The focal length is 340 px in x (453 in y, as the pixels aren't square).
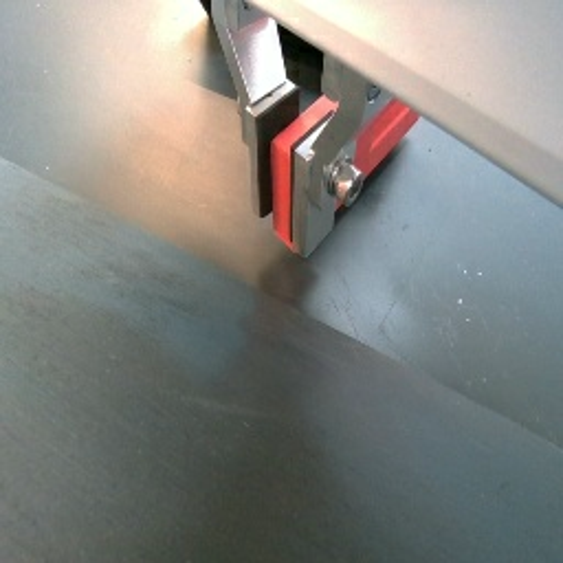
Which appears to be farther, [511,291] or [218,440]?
[511,291]

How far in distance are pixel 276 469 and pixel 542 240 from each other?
0.18 meters

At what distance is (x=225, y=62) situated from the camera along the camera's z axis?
0.730 ft

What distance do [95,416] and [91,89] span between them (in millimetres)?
198

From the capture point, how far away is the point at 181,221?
6.76 inches

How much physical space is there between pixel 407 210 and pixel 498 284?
0.05m

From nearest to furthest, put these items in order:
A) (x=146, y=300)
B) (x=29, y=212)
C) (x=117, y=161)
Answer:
1. (x=146, y=300)
2. (x=29, y=212)
3. (x=117, y=161)

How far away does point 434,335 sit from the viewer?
0.15m

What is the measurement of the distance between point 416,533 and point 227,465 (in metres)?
0.04

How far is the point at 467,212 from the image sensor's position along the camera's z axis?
17.9 centimetres

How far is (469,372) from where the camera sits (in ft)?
0.47

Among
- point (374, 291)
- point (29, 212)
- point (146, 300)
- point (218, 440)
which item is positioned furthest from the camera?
point (374, 291)

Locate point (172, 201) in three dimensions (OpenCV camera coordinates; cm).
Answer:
(-5.3, -3.1, 17.6)

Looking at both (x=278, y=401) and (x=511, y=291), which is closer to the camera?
(x=278, y=401)

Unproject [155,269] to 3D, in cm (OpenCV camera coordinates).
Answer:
(-4.4, -0.3, 12.6)

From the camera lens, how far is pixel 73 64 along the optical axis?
8.61 inches

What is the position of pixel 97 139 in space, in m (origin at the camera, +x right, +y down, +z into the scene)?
(-0.100, -0.060, 0.192)

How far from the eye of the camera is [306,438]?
0.08 meters

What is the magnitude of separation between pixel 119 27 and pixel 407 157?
204 mm

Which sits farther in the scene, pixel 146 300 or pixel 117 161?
pixel 117 161

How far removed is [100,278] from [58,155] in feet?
0.38

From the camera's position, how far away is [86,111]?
201mm

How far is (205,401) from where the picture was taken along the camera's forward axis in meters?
0.08
